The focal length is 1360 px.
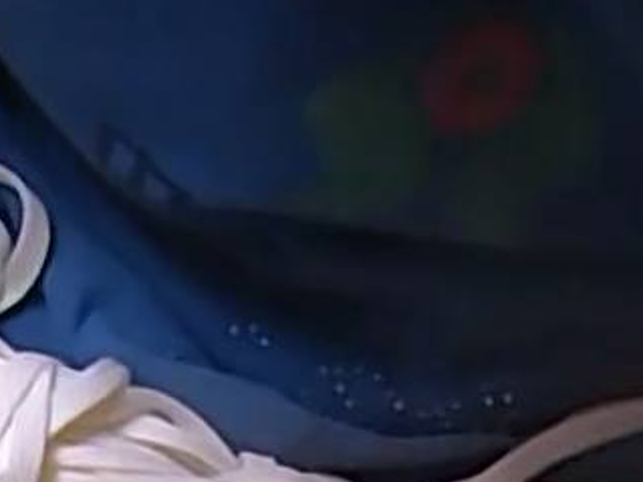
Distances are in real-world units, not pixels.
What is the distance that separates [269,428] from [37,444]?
2.53 inches

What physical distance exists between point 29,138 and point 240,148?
0.086 metres

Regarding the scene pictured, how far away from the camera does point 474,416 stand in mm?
359

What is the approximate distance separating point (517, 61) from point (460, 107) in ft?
0.048

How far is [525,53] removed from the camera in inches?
11.45

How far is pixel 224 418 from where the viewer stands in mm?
345

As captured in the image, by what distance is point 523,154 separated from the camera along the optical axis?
30.7 centimetres

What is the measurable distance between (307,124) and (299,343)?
0.286 ft

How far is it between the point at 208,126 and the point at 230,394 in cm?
7.9

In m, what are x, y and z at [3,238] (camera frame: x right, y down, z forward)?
(-0.084, -0.001, 0.355)

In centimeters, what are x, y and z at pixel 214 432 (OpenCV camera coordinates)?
(-2.7, 4.9, 34.3)

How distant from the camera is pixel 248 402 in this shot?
34.9 centimetres

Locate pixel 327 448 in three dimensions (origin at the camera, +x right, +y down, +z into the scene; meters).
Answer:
(0.002, 0.053, 0.347)

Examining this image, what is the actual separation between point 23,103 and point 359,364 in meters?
0.115

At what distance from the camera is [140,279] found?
36.1cm

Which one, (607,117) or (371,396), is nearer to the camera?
(607,117)

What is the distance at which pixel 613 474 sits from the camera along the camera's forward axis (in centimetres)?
35.5

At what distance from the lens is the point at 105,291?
1.166ft

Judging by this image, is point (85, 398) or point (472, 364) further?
point (472, 364)

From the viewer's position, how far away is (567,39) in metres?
0.286
